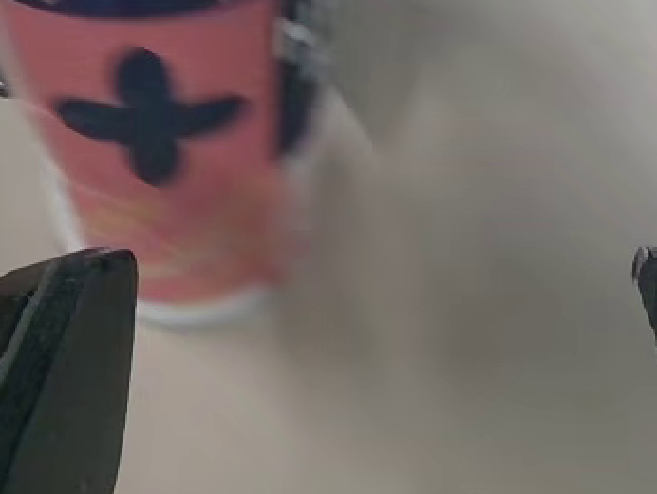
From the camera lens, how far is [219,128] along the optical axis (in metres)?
0.122

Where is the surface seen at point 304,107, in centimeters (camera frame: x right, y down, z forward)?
(-0.4, -2.5, 13.2)

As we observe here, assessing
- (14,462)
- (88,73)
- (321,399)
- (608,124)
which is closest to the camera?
(14,462)

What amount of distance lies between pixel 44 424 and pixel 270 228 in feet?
0.303

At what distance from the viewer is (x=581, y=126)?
223 mm

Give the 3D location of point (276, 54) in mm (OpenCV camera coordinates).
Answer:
(-8, -30, 116)

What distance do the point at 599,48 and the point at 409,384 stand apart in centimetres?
14.0

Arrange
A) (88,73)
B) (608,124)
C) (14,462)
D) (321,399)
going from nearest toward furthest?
(14,462) → (88,73) → (321,399) → (608,124)

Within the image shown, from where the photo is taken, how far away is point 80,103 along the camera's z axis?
0.114 m

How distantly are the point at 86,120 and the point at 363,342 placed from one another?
0.086 meters

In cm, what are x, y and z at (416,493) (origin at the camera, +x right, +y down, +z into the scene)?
(1.8, 5.0, 15.6)

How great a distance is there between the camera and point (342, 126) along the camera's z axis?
213 millimetres

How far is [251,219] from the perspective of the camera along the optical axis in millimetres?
146

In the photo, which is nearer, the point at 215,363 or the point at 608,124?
the point at 215,363

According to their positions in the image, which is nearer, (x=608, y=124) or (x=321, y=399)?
(x=321, y=399)

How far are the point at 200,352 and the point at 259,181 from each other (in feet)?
0.165

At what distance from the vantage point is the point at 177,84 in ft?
0.366

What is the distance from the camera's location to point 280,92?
12.2 cm

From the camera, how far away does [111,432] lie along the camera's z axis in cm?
8.7

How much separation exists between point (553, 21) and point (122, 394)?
207mm

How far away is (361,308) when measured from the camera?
7.08 inches

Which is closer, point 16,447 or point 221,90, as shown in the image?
point 16,447
